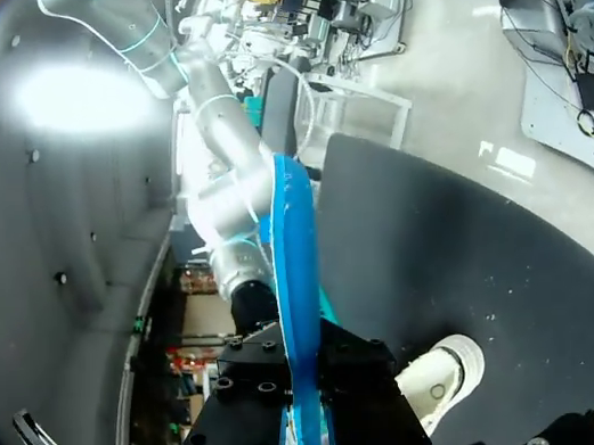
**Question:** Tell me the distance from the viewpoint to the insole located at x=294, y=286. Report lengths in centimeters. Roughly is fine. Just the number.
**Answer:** 8

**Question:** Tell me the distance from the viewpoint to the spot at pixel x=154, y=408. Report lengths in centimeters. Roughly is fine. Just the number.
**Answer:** 183

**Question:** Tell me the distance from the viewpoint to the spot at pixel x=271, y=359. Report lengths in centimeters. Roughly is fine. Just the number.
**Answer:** 8

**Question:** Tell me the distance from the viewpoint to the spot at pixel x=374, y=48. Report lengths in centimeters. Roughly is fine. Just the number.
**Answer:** 140

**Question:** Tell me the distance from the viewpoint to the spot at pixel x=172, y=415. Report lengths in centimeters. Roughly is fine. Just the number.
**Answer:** 158

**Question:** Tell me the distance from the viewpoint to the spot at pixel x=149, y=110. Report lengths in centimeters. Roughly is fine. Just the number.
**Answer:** 366

